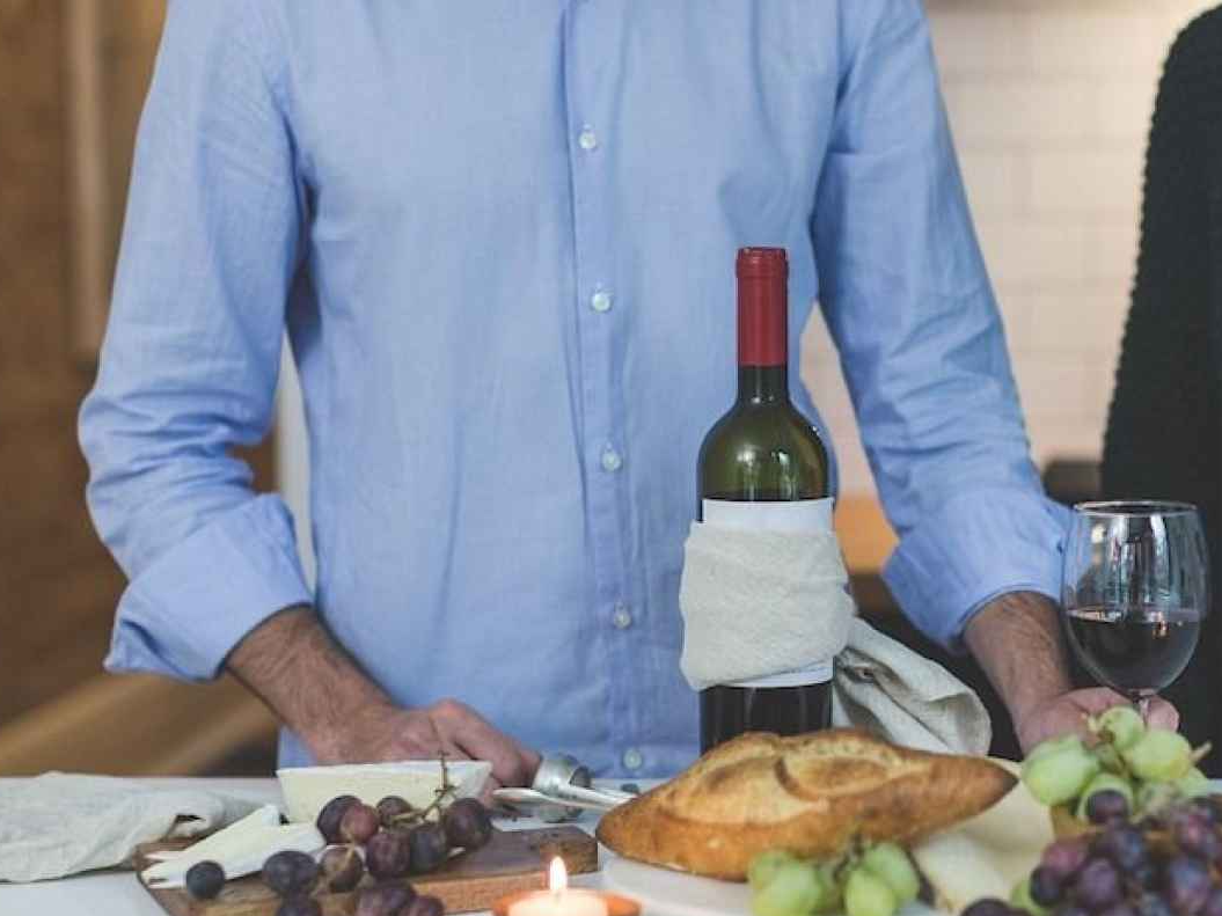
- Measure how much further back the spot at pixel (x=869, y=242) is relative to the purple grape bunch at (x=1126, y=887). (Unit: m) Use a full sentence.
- The range offset of the spot at pixel (x=869, y=242) beyond the purple grape bunch at (x=1126, y=887) is 0.75 m.
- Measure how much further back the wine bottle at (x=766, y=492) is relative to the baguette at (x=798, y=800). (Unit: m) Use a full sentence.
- The range offset of the wine bottle at (x=766, y=492) beyond the baguette at (x=798, y=800) is 0.34 m.
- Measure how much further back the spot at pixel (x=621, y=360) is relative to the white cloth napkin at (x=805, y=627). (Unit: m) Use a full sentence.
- The range offset of the spot at pixel (x=621, y=360) beyond the white cloth napkin at (x=805, y=627) is 0.36 m.
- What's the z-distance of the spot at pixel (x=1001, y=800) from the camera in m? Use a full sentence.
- The distance between the lens and the spot at pixel (x=1001, y=800) is 1.95 m.
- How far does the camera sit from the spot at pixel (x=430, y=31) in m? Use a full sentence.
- Seen from the camera, the spot at pixel (x=430, y=31) lies at a depth of 2.49 m.
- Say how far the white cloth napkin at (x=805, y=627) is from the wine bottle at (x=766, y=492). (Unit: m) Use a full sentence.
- The white cloth napkin at (x=805, y=627) and the wine bottle at (x=766, y=492) are 0.14 m apart.
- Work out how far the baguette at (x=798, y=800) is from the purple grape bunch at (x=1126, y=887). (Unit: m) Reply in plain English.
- Straight-line distance, the baguette at (x=798, y=800) to the purple grape bunch at (x=1126, y=887): 0.19 m.
